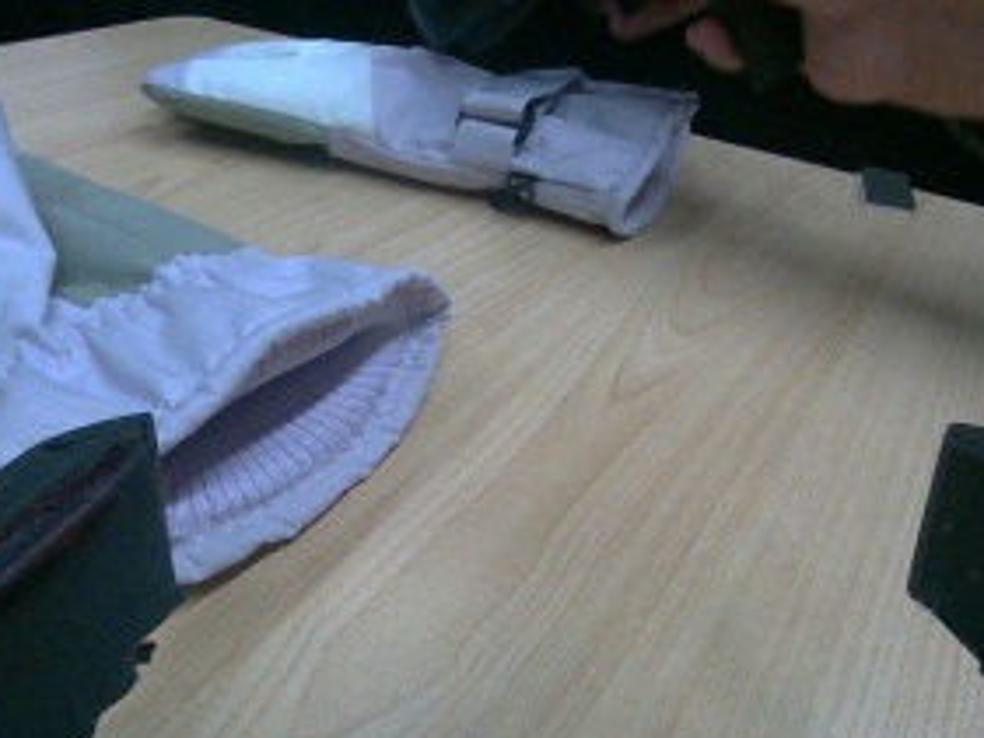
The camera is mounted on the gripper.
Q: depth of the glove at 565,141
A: 29.5 centimeters
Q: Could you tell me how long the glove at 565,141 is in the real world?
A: 21.2 centimeters
